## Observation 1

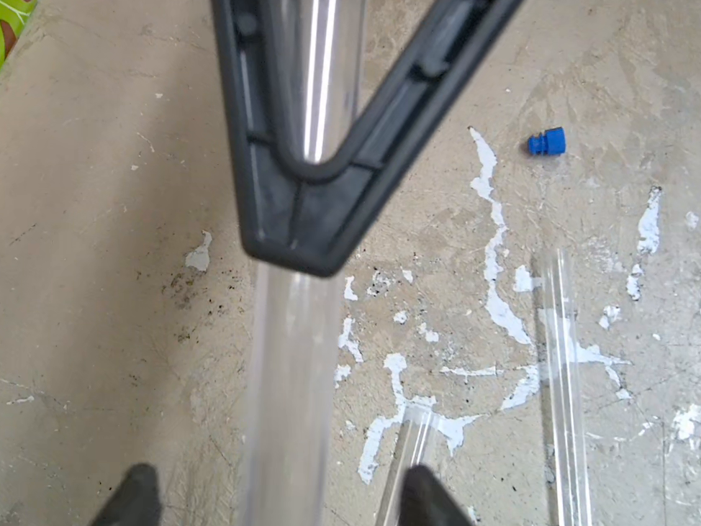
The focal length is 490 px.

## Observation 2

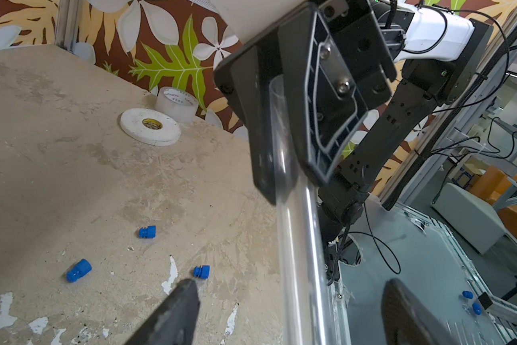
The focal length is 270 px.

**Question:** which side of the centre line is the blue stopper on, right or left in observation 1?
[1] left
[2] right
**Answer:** [2] right

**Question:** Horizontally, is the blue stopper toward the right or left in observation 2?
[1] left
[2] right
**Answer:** [1] left

